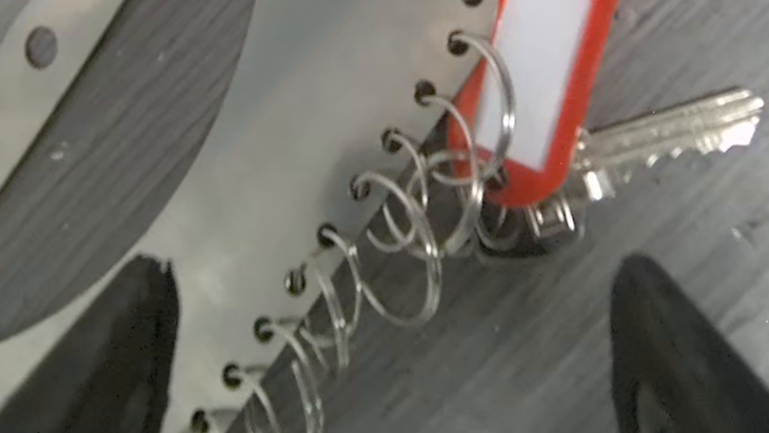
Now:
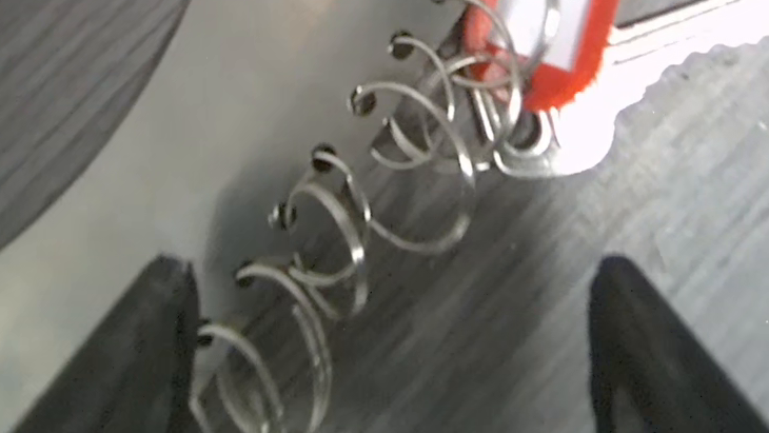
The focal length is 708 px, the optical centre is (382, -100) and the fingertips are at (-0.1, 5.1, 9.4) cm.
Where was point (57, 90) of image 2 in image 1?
[130, 163]
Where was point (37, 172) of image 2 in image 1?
[115, 228]
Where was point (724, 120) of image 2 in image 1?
[697, 225]
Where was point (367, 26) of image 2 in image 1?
[364, 122]
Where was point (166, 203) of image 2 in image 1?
[205, 260]
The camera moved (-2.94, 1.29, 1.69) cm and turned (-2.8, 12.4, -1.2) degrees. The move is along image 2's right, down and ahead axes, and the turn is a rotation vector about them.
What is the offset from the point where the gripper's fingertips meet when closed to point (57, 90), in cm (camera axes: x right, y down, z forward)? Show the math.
Same point in image 1: (130, 163)
Lens distortion: small
Without the rotation = (130, 163) rotated by (2.8, -12.4, 1.2) degrees = (-60, 143)
Disparity in x = -60 − 57 = -117 px
Pixels from centre = -60 − 382 = -442 px
Depth = (focal length × move right − pixels from centre × move ahead) / disparity = (708 × (-2.94) − (-442) × 1.69) / (-117) = (-2081.52 − (-746.98)) / (-117) = -1334.54 / (-117) = 11.4 cm
Right of the camera ≈ -5.3 cm
Down from the camera ≈ 2.9 cm
From the fingertips = (right, down, depth) − fingertips = (-5.3, 2.9, 11.4) − (-0.1, 5.1, 9.4) = (-5.2, -2.2, 2.0) cm
Would the fingertips close on that exact spot? no
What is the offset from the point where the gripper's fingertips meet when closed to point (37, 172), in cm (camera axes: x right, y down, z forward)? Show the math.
Same point in image 1: (115, 228)
Lens distortion: small
Without the rotation = (115, 228) rotated by (2.8, -12.4, 1.2) degrees = (-78, 214)
Disparity in x = -78 − 37 = -115 px
Pixels from centre = -78 − 382 = -460 px
Depth = (focal length × move right − pixels from centre × move ahead) / disparity = (708 × (-2.94) − (-460) × 1.69) / (-115) = (-2081.52 − (-777.4)) / (-115) = -1304.12 / (-115) = 11.3 cm
Right of the camera ≈ -5.5 cm
Down from the camera ≈ 4.1 cm
From the fingertips = (right, down, depth) − fingertips = (-5.5, 4.1, 11.3) − (-0.1, 5.1, 9.4) = (-5.4, -1.0, 1.9) cm
Would the fingertips close on that exact spot? no
